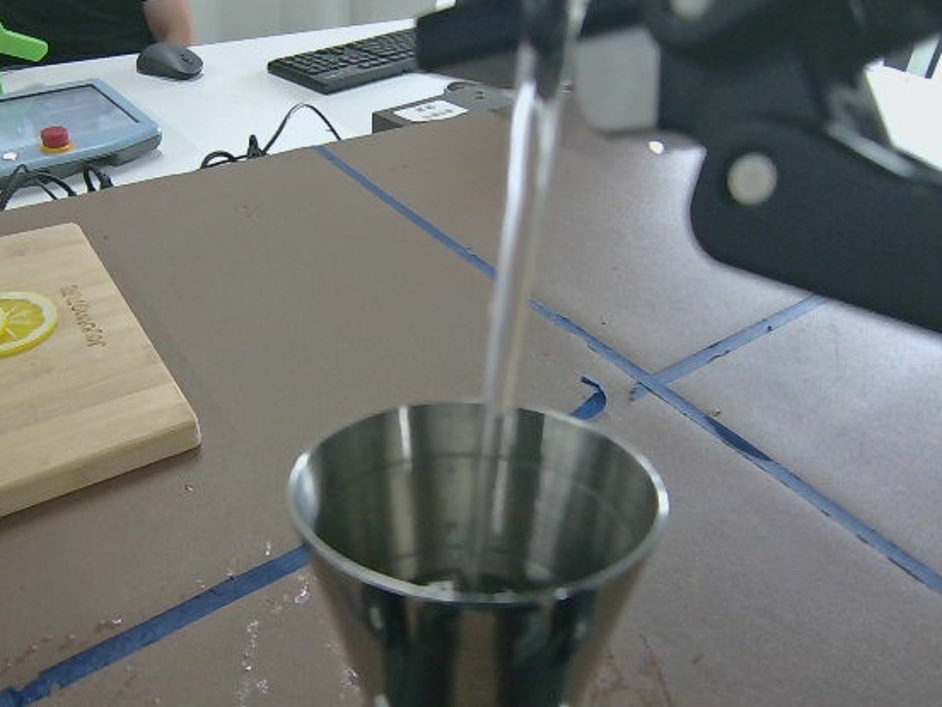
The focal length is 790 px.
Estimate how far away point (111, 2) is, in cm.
143.0
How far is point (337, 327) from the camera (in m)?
0.489
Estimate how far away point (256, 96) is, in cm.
113.1
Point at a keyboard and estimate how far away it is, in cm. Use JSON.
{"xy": [340, 67], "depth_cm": 120.9}
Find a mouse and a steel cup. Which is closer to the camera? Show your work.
Mouse: at (162, 58), depth ≈ 118.3 cm
Steel cup: at (504, 625), depth ≈ 15.6 cm
Depths: 15.6 < 118.3
Closer: steel cup
